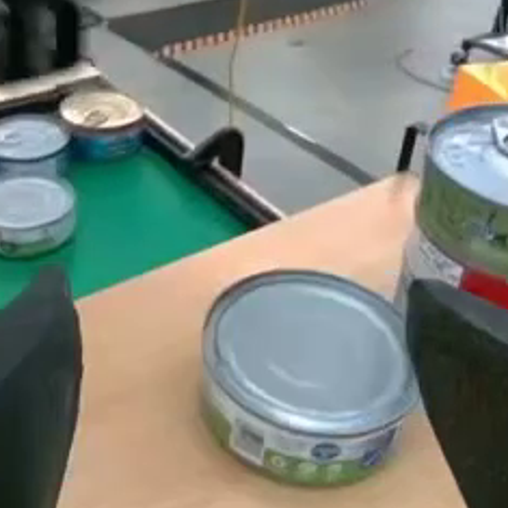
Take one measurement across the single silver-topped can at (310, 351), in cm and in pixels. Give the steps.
Physical size ≈ 8.7 cm
Opposite edges: (310, 271), (310, 485)
Size in the image = 485 - 271 = 214 px
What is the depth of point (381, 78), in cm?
300.4
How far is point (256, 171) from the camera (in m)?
2.31
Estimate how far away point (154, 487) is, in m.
0.25
